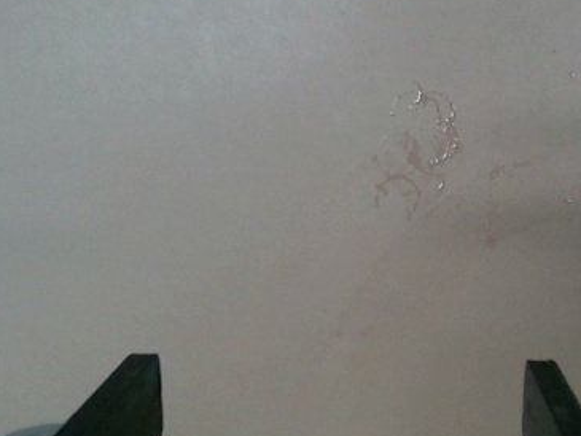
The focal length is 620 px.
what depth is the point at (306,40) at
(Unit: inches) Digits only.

22.4

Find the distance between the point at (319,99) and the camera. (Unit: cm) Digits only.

57.9

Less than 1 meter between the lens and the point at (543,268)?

Yes

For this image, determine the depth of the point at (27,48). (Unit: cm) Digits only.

62.2

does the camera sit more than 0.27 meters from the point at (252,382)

Yes

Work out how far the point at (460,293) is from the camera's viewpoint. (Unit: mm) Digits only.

599

